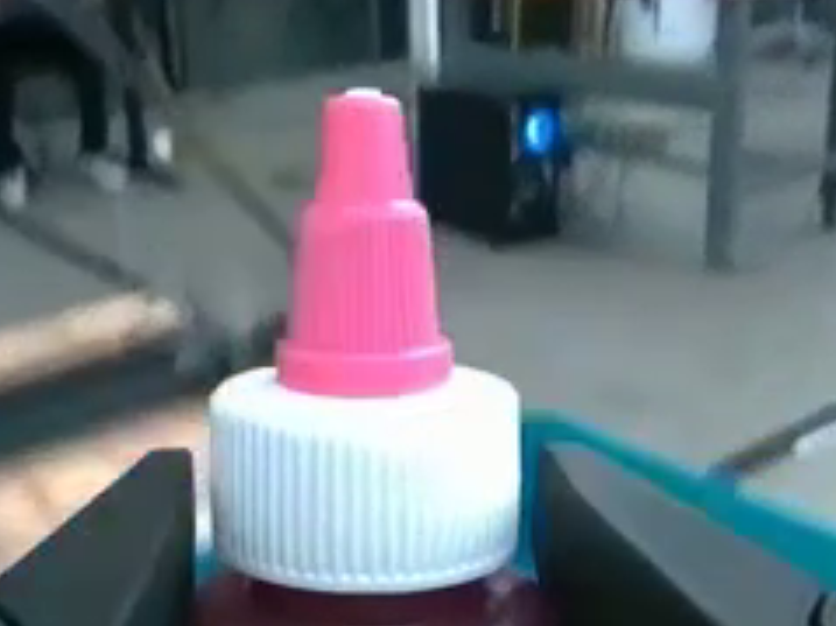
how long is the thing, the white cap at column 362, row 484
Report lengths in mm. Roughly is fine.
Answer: 25mm
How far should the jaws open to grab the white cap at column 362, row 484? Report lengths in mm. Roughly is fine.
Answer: 15mm
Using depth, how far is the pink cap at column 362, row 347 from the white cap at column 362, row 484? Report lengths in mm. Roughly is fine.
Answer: 12mm
